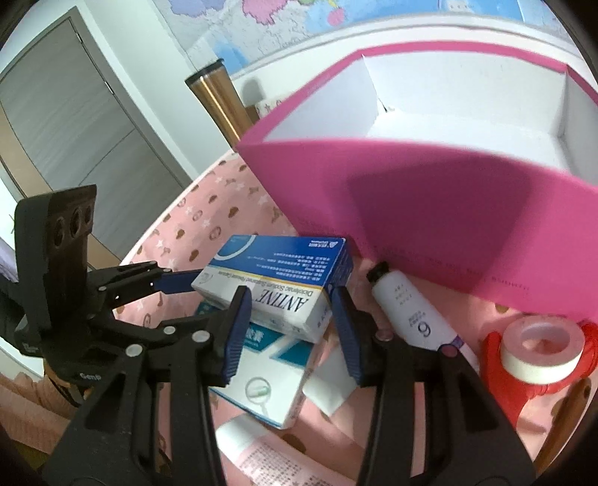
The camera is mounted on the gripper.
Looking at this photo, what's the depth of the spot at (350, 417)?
7.7 cm

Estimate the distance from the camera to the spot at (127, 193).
107.7 cm

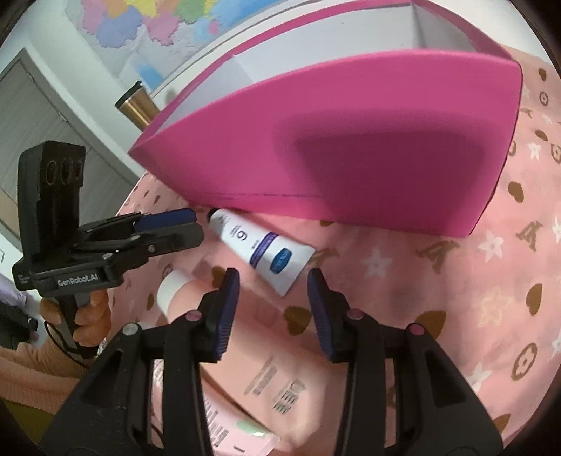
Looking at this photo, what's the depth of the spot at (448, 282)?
8.4 cm

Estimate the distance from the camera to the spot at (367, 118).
6.1 cm

